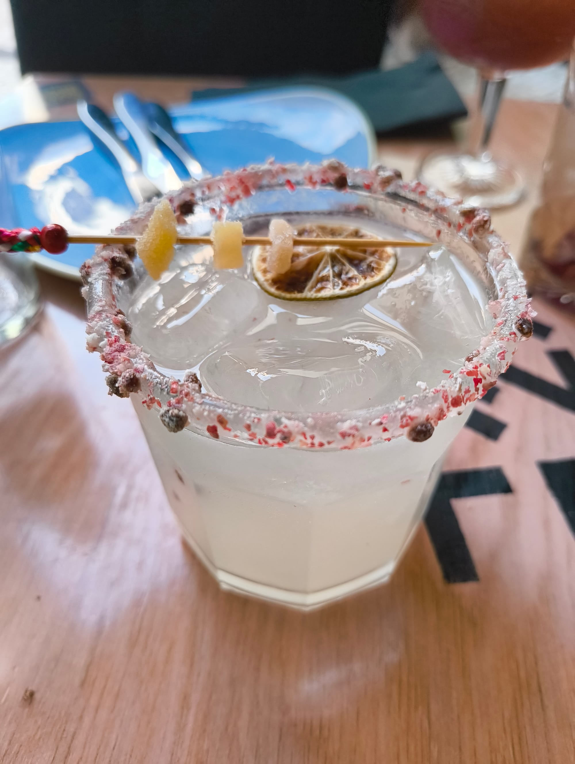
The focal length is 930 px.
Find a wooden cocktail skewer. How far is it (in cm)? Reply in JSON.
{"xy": [260, 240], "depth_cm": 22.4}
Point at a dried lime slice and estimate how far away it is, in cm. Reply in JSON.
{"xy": [325, 266], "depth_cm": 23.7}
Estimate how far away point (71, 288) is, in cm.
33.0
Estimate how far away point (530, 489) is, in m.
0.261
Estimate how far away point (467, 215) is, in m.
0.230
